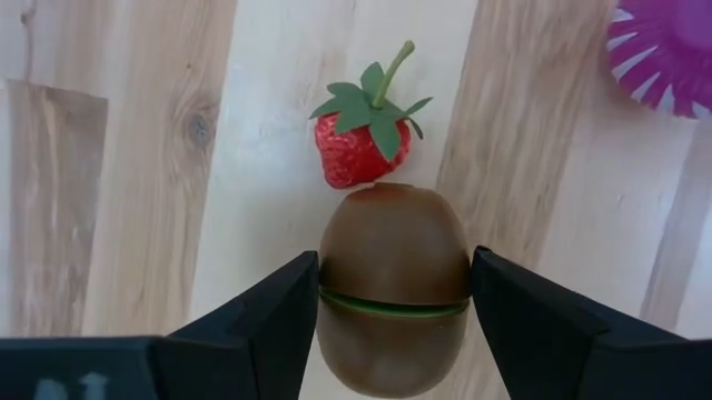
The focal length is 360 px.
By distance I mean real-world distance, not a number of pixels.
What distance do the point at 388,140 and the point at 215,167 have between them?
0.243 ft

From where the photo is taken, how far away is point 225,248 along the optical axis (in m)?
0.145

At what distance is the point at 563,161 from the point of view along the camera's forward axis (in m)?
0.137

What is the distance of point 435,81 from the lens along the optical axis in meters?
0.134

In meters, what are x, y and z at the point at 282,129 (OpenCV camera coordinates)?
(-0.030, -0.029, 0.138)

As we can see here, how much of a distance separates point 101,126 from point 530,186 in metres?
0.168

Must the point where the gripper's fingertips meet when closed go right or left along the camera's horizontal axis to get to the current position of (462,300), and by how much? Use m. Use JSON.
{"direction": "right", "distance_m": 0.020}

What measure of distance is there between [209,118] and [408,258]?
0.094 metres

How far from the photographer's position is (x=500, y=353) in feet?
0.289

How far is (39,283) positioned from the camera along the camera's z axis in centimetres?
14.9

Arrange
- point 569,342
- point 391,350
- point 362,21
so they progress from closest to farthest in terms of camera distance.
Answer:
point 569,342
point 391,350
point 362,21

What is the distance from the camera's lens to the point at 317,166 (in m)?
0.140

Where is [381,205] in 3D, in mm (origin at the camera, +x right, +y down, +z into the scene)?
(6, 0, 108)

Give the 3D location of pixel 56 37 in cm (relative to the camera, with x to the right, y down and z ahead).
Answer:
(-11.5, -6.4, 13.6)

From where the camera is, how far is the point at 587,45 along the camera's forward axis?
0.131 metres

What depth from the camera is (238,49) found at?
5.30 inches

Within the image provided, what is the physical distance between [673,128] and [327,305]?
14.4cm

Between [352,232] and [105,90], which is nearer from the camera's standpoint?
[352,232]

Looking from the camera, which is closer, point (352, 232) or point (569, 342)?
point (569, 342)

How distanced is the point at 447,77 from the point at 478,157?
1.27 inches

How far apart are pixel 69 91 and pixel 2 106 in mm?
27

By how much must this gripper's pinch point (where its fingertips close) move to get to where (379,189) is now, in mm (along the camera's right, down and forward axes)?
(-4, -24, 5)

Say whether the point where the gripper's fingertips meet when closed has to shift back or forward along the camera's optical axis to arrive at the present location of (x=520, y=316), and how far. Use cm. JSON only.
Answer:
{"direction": "back", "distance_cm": 3.1}

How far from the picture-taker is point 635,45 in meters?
0.109

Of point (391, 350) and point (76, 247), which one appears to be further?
point (76, 247)

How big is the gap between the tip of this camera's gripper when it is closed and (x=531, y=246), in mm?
66

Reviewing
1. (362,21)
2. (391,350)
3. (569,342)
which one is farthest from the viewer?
(362,21)
